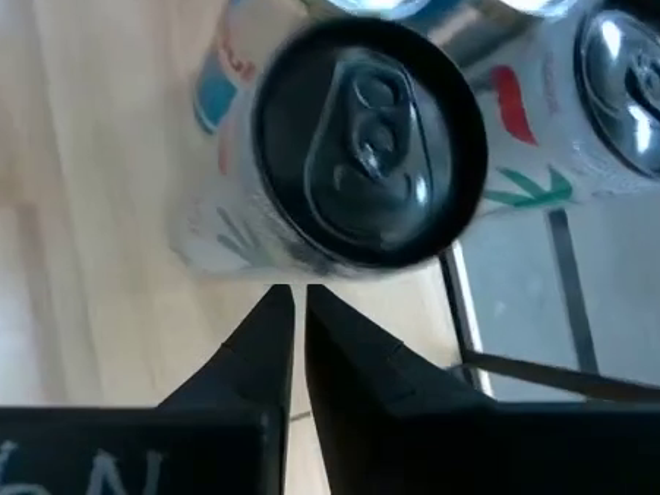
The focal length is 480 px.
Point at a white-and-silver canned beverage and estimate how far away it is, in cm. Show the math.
Pixel: (603, 92)
Edge pixels: (581, 8), (611, 194)
Size in pixels = √((611 − 581)² + (194 − 8)²) = 188 px
Physical size ≈ 5.0 cm
Depth = focal length × physical size ÷ size in pixels = 480 × 5.0 ÷ 188 = 12.8 cm
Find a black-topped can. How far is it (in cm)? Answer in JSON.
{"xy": [340, 196], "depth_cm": 10.4}
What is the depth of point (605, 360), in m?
1.43
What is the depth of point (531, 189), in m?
0.14
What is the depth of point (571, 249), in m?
1.45
